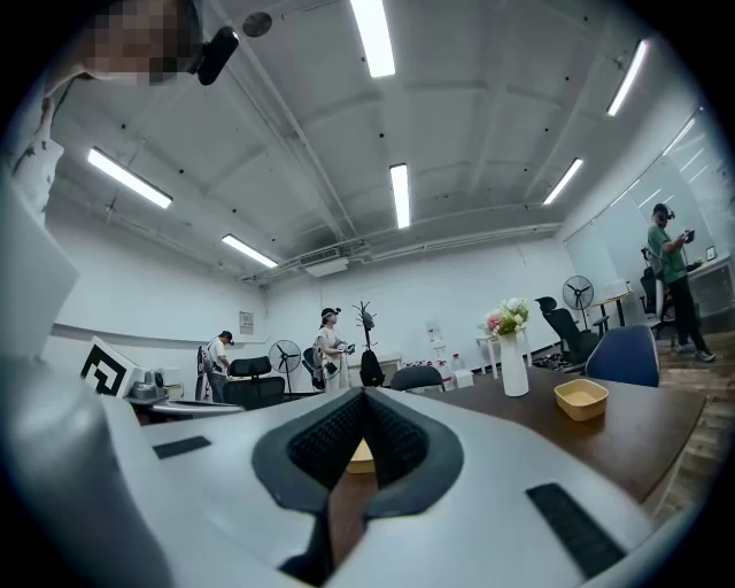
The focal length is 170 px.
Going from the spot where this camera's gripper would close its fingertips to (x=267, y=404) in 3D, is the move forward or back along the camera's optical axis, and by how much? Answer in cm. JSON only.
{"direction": "forward", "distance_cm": 96.1}

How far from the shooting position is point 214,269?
2891 millimetres

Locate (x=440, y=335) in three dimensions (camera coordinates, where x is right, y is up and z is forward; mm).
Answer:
(1412, -664, 3192)

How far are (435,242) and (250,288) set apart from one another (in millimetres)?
4380

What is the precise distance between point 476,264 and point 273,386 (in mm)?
4039

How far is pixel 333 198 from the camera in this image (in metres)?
2.702

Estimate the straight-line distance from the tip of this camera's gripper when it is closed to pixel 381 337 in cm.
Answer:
345.2

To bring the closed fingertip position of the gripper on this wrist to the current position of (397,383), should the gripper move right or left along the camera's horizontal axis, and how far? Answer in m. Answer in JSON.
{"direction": "right", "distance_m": 0.257}

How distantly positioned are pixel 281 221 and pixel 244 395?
2.830 meters

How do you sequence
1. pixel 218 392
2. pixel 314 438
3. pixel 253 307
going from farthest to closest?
pixel 253 307
pixel 218 392
pixel 314 438

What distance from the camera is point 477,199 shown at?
3.192 m

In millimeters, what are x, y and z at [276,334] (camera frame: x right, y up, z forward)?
(-2303, -832, 4040)

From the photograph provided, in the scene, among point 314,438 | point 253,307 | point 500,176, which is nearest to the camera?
point 314,438

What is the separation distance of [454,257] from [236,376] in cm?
408.2

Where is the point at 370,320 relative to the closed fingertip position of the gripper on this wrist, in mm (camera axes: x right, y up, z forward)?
(46, -229, 2402)

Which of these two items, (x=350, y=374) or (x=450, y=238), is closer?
(x=450, y=238)

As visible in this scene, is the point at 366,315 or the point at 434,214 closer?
the point at 366,315

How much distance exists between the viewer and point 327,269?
3653mm

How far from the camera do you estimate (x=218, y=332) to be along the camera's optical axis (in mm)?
2784

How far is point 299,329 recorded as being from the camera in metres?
3.944

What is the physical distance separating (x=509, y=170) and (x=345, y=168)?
3235 mm

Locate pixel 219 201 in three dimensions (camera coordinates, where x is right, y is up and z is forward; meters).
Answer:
(-2.228, 1.515, 1.929)

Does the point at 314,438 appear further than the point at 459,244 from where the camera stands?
No

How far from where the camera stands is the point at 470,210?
2643mm

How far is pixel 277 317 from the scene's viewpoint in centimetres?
414.9

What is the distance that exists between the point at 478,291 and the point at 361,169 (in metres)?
3.128

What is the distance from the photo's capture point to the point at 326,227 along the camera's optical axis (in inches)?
128.30
